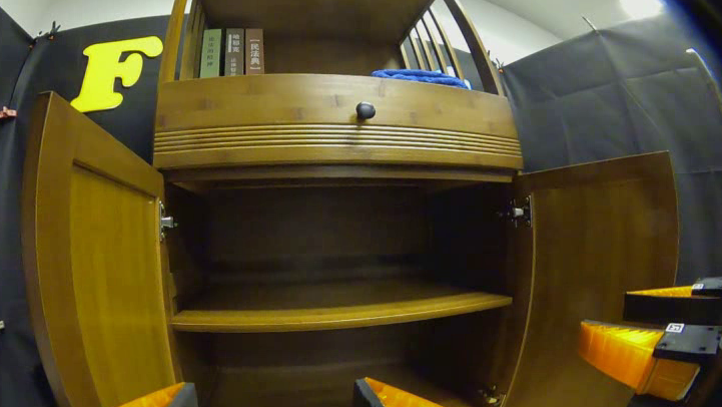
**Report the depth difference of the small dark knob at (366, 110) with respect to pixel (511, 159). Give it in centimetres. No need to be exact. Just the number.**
-6

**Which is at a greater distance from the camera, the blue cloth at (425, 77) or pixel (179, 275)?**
blue cloth at (425, 77)

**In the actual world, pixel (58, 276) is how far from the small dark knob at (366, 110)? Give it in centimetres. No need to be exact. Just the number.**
40

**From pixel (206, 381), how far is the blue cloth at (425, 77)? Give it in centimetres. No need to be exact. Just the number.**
82

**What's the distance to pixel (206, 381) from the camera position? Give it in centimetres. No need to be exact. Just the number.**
51

